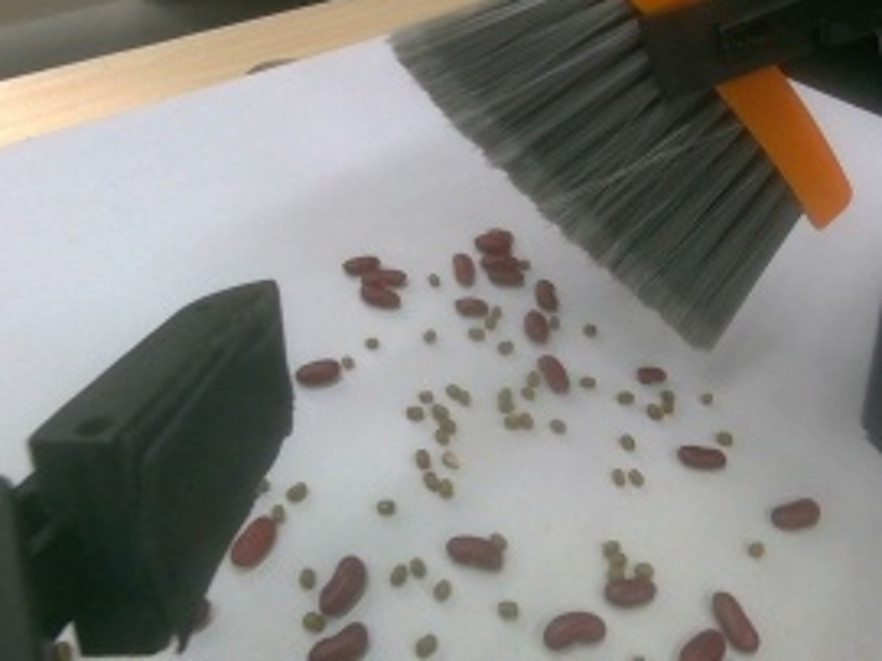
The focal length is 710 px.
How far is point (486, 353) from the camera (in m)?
0.262
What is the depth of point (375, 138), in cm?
36.2
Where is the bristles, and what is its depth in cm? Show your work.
Position in the image: (633, 157)
Endpoints: (480, 3), (756, 279)
Apparent size = √((756 − 480)² + (279 − 3)²) = 390 px
Real size ≈ 11.9 cm
Depth = focal length × real size ÷ apparent size = 710 × 11.9 ÷ 390 = 21.7 cm
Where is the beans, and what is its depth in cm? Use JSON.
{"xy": [502, 402], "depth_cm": 24.4}
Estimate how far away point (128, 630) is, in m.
0.064
